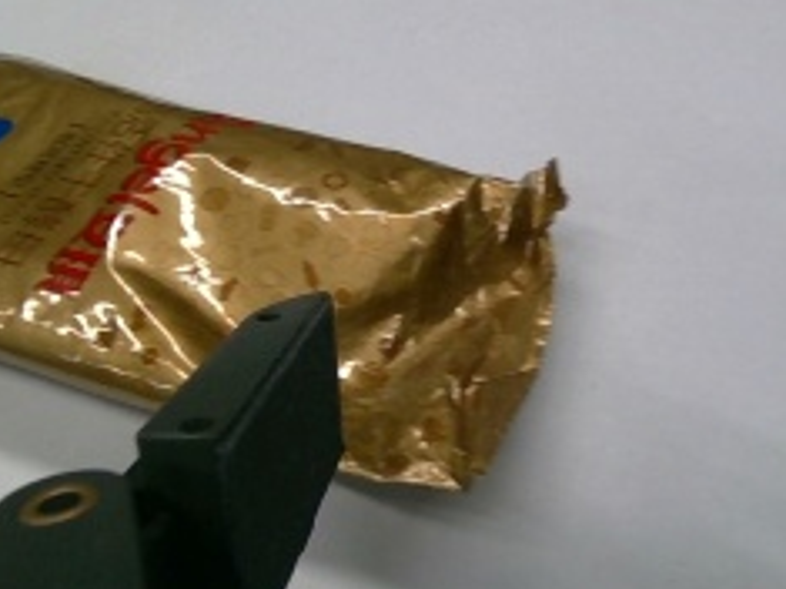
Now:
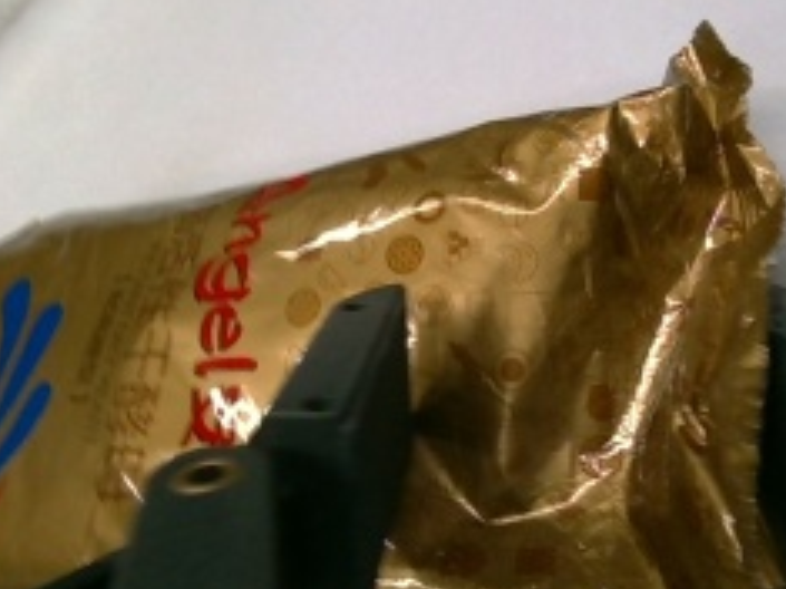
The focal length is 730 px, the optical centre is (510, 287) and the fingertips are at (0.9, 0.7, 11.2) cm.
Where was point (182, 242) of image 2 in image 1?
[138, 120]
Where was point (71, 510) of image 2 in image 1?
out of view
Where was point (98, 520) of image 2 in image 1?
out of view
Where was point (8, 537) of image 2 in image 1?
out of view
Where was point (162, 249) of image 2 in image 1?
[119, 118]
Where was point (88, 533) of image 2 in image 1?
out of view
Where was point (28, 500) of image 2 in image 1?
out of view
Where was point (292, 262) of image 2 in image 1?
[219, 169]
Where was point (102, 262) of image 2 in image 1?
[61, 106]
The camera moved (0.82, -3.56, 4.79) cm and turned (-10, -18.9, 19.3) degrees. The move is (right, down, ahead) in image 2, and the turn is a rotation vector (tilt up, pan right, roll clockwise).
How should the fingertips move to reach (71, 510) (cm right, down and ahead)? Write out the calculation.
Same point in image 1: out of view, so can't triangulate
Depth by eye ≈ 10.7 cm
Right of the camera = (x - centre x) * depth / focal length = (71 - 510) * 10.7 / 730 = -6.4 cm
Down from the camera = (y - centre y) * depth / focal length = (510 - 287) * 10.7 / 730 = 3.3 cm
Offset = (right, down, depth) - fingertips = (-6.4, 3.3, 10.7) - (0.9, 0.7, 11.2) = (-7.3, 2.6, -0.5) cm
Is that point where the fingertips would close? no
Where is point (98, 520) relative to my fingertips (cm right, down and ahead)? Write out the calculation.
Same point in image 1: out of view, so can't triangulate
Depth by eye ≈ 10.4 cm
Right of the camera = (x - centre x) * depth / focal length = (98 - 510) * 10.4 / 730 = -5.9 cm
Down from the camera = (y - centre y) * depth / focal length = (520 - 287) * 10.4 / 730 = 3.3 cm
Offset = (right, down, depth) - fingertips = (-5.9, 3.3, 10.4) - (0.9, 0.7, 11.2) = (-6.8, 2.6, -0.8) cm
Is that point where the fingertips would close? no
